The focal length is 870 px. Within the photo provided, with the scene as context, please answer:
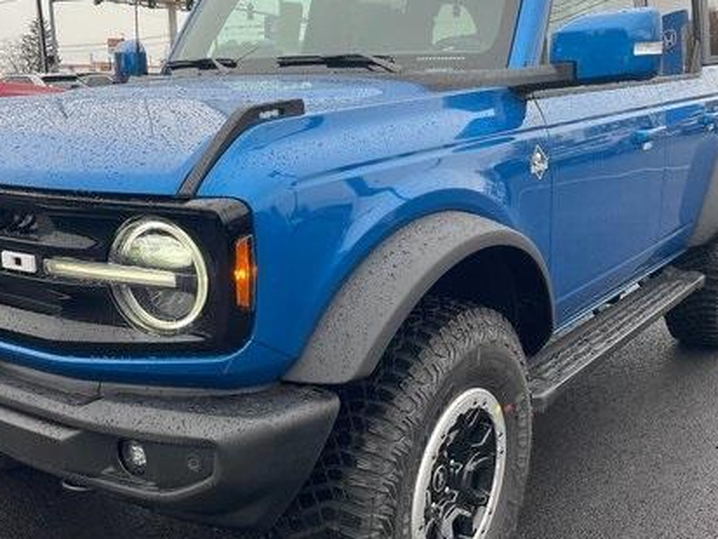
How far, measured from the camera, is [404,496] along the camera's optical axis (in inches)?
79.4

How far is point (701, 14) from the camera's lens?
439 centimetres

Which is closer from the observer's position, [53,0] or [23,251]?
[23,251]

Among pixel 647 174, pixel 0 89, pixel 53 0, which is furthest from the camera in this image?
pixel 53 0

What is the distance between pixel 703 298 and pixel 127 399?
11.2 feet

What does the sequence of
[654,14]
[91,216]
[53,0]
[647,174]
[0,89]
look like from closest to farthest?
[91,216] < [654,14] < [647,174] < [0,89] < [53,0]

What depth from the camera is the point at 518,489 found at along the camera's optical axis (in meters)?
2.52

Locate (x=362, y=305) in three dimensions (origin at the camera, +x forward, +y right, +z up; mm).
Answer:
(1897, 6, -78)

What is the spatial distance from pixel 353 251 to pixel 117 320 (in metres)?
0.54

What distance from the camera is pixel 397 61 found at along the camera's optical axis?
9.45 feet

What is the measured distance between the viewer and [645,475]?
328cm

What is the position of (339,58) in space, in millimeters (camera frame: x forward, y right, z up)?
(2854, -65, 688)

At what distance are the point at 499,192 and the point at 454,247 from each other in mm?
395

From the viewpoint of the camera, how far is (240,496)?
175 cm

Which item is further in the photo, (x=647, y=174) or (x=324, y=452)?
(x=647, y=174)

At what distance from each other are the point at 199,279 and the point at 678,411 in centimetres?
282

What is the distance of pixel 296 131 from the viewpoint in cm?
188

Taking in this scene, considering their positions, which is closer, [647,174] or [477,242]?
[477,242]

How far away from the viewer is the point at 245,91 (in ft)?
8.11

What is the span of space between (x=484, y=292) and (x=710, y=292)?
89.5 inches

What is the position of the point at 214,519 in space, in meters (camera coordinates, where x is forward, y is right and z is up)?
(1.83, -0.31, -0.53)

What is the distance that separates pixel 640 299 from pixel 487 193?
1739mm

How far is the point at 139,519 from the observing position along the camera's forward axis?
2.86 m
